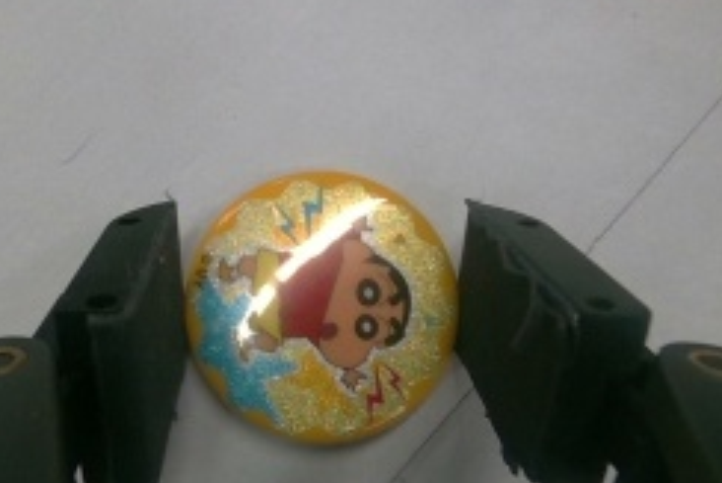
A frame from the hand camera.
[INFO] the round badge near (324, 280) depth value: 10.1 centimeters.
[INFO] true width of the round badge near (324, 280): 4.2 centimeters.
